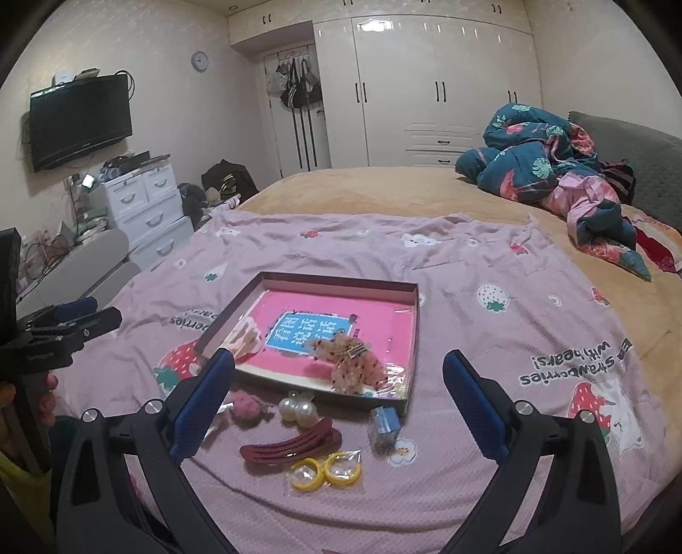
| range offset the surface at (240, 137) behind the surface at (355, 434) | 2.27 meters |
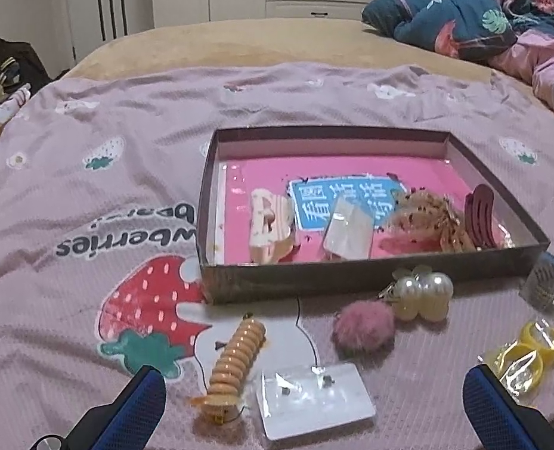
| range offset the surface at (234, 220) behind the surface at (76, 322) | 0.10 meters |
